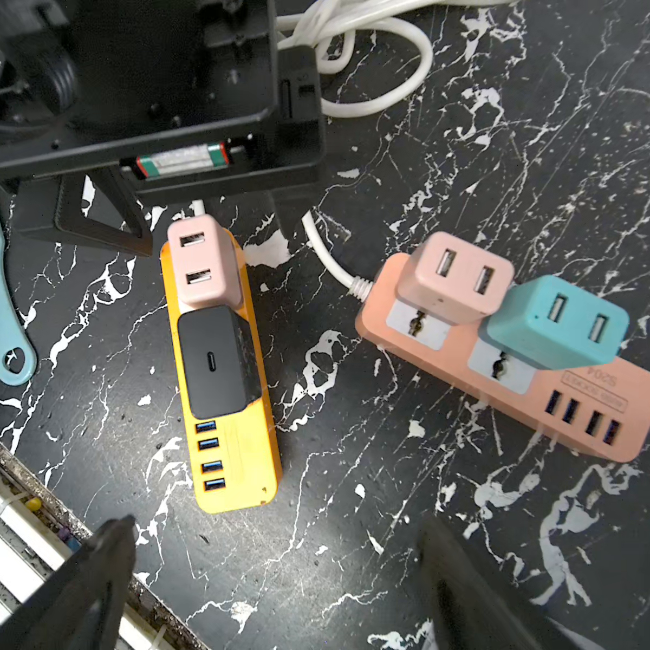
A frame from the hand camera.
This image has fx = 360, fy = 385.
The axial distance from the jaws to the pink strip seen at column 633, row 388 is 10 cm.
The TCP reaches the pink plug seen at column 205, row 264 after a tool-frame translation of 4 cm left, 3 cm up and 11 cm forward.
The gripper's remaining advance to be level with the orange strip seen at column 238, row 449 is 10 cm.
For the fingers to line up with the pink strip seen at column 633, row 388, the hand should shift 19 cm right.
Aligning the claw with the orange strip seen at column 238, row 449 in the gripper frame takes 2 cm left and 6 cm down.
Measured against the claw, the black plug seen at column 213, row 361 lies left.
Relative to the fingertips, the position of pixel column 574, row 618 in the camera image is lower.
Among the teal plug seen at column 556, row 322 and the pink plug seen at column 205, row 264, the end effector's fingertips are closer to the pink plug.
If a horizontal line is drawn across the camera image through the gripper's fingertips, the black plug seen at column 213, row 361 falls above it.
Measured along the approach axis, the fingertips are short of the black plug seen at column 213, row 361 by 9 cm.
